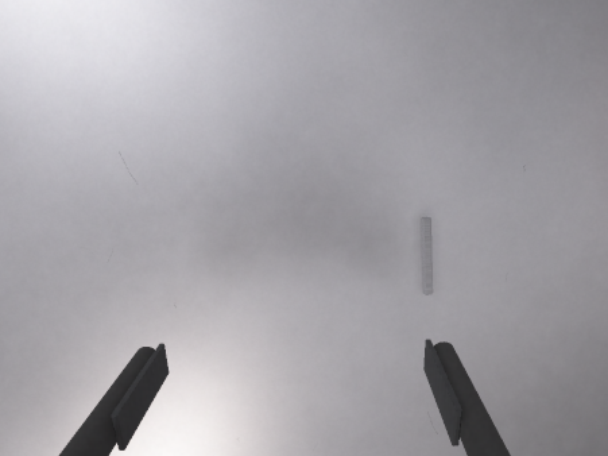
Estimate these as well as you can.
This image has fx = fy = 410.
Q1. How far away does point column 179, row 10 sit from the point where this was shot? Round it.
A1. 14 centimetres

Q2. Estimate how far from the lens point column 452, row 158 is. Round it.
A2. 15 centimetres

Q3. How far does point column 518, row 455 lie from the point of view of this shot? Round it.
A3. 18 centimetres

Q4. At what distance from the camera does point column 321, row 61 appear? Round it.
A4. 14 centimetres

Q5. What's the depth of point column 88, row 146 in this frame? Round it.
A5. 15 centimetres

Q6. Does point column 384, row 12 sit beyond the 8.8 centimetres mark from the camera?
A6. yes

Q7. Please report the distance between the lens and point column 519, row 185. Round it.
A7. 15 centimetres

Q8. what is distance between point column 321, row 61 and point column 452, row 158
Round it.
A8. 6 centimetres

